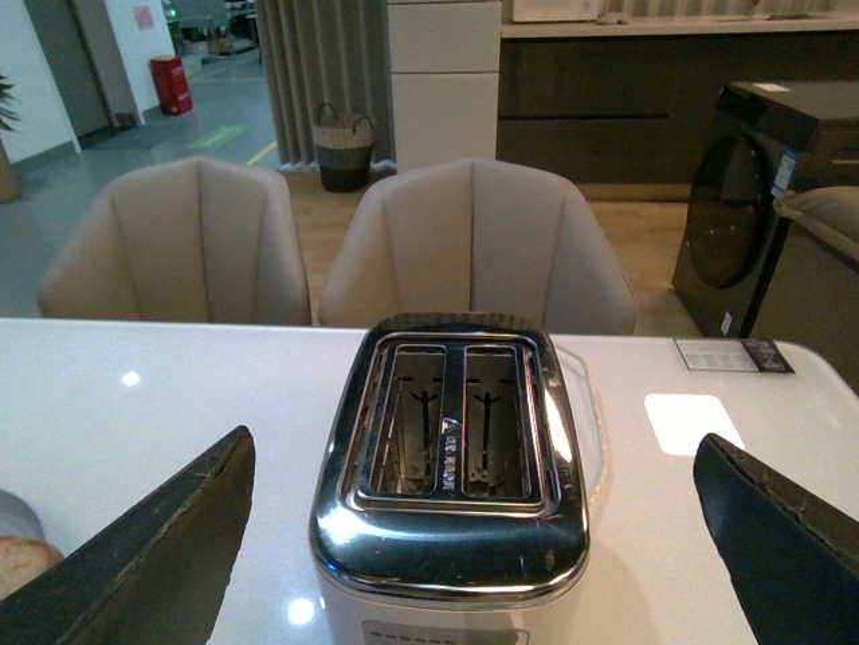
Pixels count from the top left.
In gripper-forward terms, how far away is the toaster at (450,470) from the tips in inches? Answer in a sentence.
The toaster at (450,470) is 6.0 inches ahead.

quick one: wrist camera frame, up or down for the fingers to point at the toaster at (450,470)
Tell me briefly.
Should be down.

